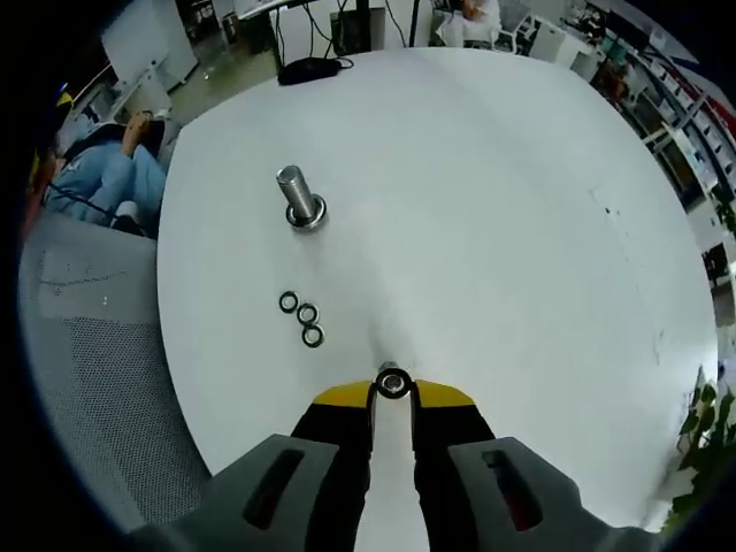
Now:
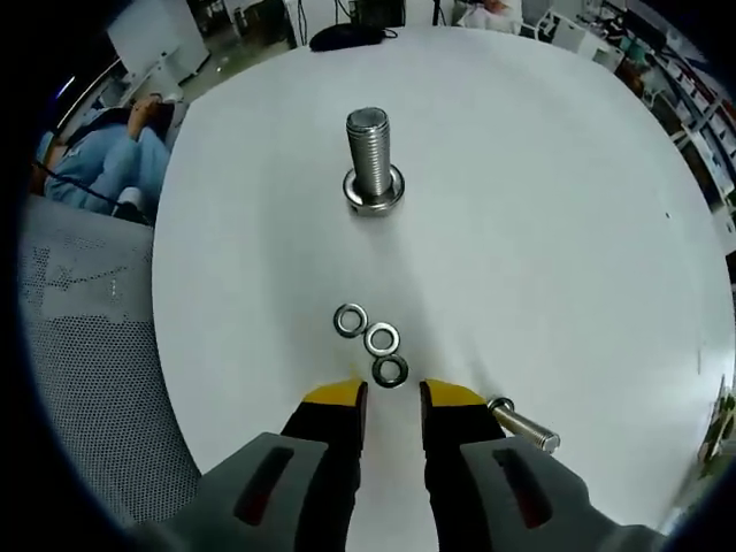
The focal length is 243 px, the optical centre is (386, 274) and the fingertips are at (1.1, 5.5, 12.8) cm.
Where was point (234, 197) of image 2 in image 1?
[218, 219]
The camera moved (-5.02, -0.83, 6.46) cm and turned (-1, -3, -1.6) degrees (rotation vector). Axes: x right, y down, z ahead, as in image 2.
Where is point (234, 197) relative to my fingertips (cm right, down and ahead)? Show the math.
In image 1: (218, 219)
Lens distortion: too large to triangulate
Depth ≈ 16.0 cm
Right of the camera ≈ -12.3 cm
Down from the camera ≈ -6.2 cm
Offset = (right, down, depth) − fingertips = (-12.3, -6.2, 16.0) − (1.1, 5.5, 12.8) = (-13.4, -11.7, 3.2) cm
Would the fingertips close on that exact spot? no
